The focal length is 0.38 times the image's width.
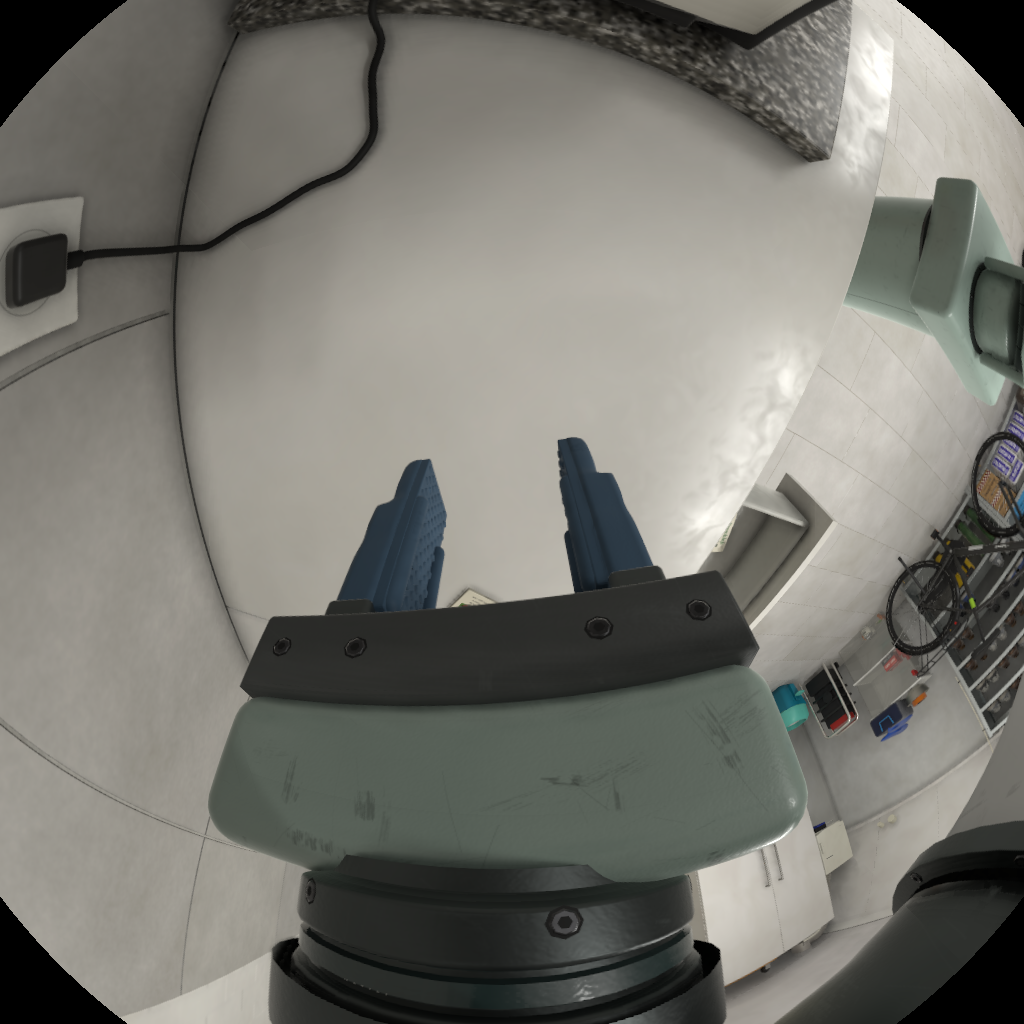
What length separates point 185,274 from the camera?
19.4 cm

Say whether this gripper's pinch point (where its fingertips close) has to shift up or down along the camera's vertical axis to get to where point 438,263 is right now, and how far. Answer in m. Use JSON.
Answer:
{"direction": "up", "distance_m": 0.155}

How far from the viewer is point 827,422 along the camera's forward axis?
1.23 meters

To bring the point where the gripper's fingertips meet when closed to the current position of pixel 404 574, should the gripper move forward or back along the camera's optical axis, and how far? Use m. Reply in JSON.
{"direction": "back", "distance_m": 0.057}

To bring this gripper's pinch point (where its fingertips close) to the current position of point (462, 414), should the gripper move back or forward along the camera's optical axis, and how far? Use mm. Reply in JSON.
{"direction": "forward", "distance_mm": 134}

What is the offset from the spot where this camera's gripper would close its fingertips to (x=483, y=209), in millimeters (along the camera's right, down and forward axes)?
(-13, -186, 46)

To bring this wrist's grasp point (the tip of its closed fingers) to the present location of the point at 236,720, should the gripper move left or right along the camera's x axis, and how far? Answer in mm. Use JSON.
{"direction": "left", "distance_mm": 44}

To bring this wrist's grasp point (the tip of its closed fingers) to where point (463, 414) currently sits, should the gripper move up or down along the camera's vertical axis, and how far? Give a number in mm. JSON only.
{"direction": "up", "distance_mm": 61}

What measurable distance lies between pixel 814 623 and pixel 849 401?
5.643 ft

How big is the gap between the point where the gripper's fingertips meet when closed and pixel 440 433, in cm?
15.9

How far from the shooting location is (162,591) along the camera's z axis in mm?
277

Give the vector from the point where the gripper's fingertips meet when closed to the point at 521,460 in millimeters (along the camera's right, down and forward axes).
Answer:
(13, -29, 158)

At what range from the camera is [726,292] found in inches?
8.92

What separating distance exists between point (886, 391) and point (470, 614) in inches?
83.03

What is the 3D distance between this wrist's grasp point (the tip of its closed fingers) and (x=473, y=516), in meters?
0.19

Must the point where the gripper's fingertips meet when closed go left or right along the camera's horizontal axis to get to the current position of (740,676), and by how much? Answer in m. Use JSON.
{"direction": "right", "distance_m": 0.039}

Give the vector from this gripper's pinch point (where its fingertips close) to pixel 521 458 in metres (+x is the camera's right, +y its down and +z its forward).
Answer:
(0.013, -0.030, 0.157)

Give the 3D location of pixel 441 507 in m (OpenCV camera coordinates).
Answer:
(-0.028, -0.002, 0.153)

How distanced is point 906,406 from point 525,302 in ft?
7.18

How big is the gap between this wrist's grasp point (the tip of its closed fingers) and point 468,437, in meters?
0.15
